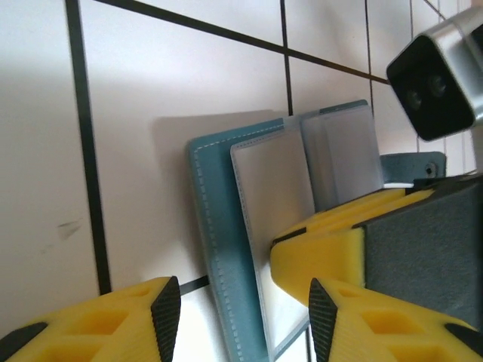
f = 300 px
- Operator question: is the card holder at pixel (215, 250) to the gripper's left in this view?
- yes
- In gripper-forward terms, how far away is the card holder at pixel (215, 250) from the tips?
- 1.6cm
